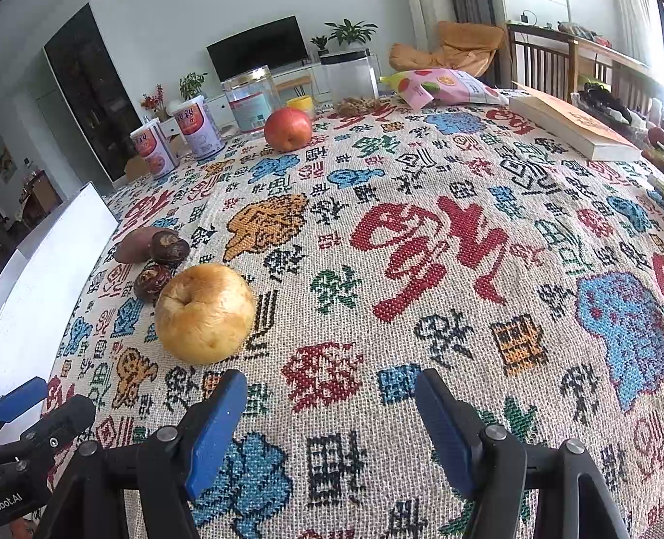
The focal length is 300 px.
Looking at this photo, what's the depth of pixel [132, 264]?
about 309 mm

Is the gap between the camera and pixel [542, 285] smaller than 300 mm?
yes

If I'm looking through this camera, how far away is pixel [249, 512]?
about 110 mm

